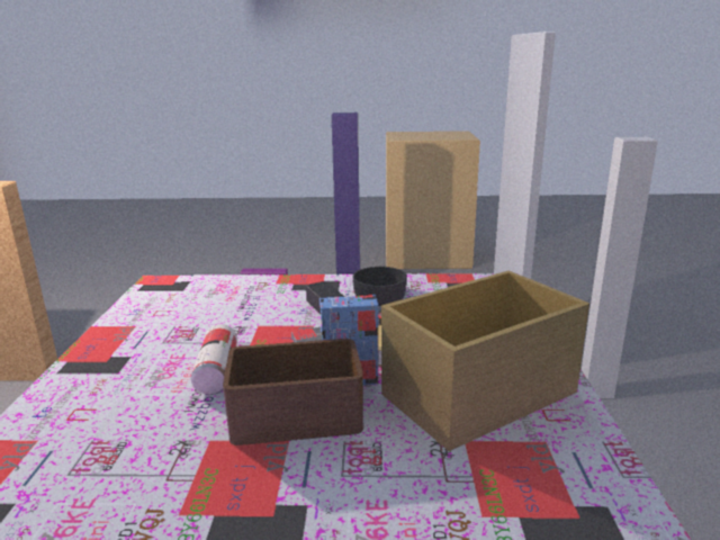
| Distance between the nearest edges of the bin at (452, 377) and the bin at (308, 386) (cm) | 3.6 |
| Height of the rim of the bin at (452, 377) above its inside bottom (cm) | 13.4 |
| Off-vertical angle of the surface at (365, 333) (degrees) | 0 |
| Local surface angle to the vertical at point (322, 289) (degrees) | 89 |
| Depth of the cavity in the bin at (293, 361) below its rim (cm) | 7.7 |
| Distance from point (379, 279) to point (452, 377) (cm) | 54.6 |
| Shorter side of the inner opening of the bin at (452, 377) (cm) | 13.5 |
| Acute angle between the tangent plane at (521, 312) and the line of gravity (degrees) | 0 |
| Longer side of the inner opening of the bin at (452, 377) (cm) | 22.6 |
